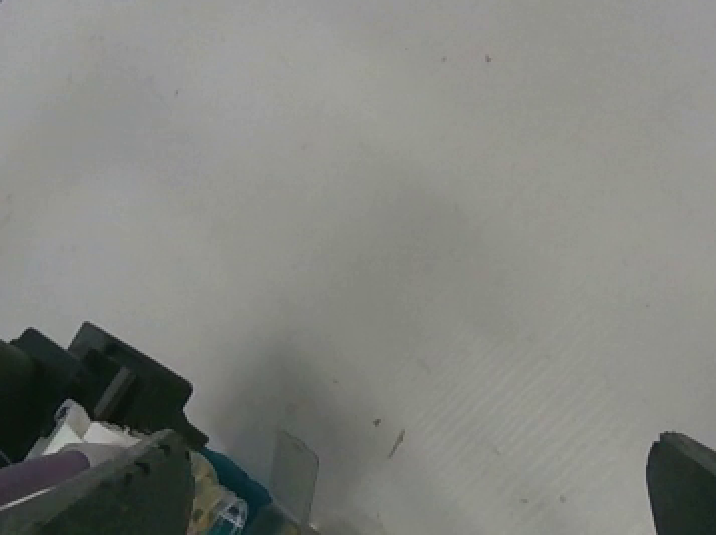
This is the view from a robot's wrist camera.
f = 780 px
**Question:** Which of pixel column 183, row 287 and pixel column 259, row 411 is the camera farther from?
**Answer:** Pixel column 183, row 287.

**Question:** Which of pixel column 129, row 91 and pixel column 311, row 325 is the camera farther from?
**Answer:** Pixel column 129, row 91.

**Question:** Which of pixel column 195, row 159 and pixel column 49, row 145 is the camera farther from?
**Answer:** Pixel column 49, row 145.

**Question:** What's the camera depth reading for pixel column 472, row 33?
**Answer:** 17.8 inches.

